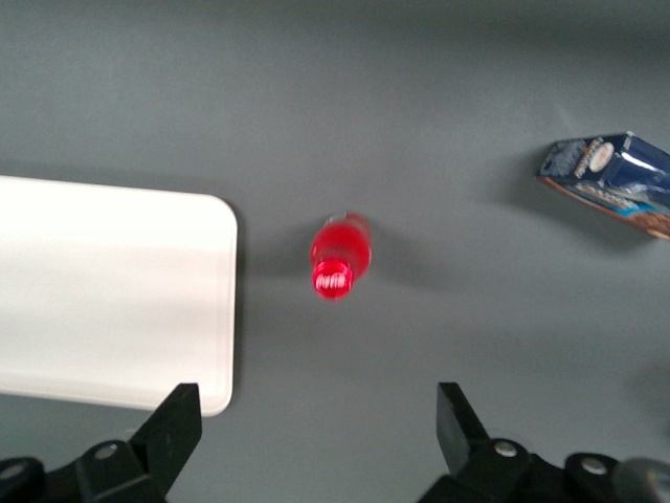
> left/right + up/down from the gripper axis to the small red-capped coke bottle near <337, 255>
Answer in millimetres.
7 right, then 34 up
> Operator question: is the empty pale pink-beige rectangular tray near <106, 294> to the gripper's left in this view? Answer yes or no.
Yes.
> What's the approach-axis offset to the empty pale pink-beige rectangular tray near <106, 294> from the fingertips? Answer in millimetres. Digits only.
320
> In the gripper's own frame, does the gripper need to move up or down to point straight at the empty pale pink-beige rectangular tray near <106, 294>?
down
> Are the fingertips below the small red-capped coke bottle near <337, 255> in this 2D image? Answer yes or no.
Yes.
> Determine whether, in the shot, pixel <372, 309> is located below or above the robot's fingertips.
Above.
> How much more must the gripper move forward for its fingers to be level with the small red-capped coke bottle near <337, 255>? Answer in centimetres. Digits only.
13.8
